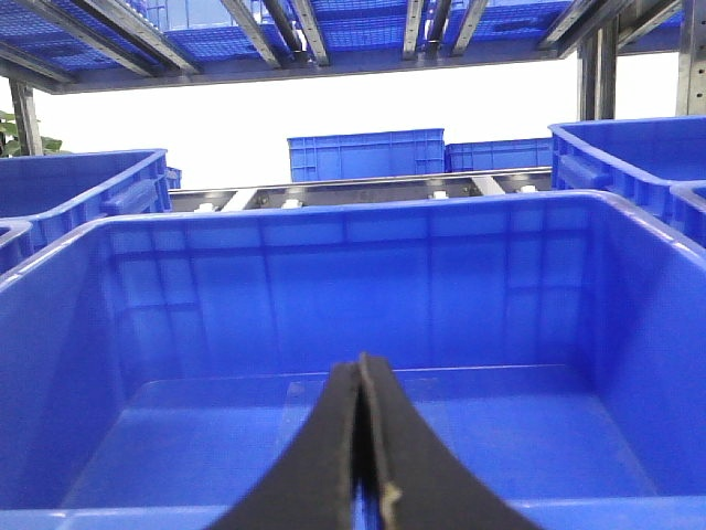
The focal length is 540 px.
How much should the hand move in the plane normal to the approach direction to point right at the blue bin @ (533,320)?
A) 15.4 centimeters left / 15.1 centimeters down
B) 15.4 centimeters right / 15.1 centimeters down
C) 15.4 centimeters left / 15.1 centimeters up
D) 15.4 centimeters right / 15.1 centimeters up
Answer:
B)
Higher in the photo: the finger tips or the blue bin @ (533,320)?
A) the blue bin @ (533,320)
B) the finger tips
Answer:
A)
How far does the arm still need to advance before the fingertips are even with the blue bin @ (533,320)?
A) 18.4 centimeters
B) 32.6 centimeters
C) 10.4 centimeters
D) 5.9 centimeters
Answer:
B)
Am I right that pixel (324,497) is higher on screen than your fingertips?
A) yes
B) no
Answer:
B)
